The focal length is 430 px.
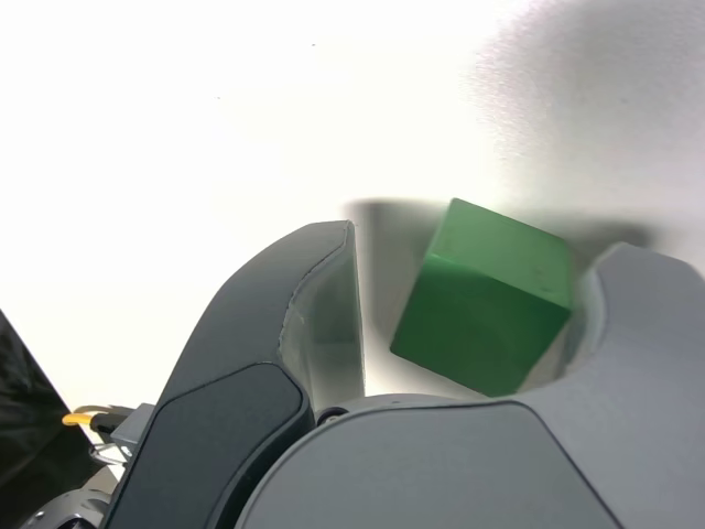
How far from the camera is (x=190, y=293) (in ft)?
0.74

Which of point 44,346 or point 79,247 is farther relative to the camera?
point 44,346

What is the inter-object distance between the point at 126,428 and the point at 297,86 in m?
0.26

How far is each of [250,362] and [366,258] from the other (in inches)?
4.02

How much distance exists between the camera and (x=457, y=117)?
5.24 inches

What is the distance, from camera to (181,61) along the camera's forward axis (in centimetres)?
16.0

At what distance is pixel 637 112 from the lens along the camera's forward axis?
0.377 ft

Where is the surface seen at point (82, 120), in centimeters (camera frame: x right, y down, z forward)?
(-12.2, -6.6, 19.4)

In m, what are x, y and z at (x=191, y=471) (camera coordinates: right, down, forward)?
(-0.022, 0.029, 0.061)

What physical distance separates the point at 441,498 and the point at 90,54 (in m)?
0.20

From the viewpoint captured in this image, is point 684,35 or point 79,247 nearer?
point 684,35

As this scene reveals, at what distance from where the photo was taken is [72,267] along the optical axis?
0.26 meters

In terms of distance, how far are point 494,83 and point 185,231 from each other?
0.15 m

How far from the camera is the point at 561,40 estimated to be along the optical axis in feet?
0.37

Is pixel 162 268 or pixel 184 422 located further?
pixel 162 268

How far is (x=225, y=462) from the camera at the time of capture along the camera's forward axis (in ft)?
0.20

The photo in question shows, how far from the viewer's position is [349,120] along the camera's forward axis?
5.77 inches

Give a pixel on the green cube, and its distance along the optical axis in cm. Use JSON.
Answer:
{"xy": [485, 299], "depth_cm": 10.8}
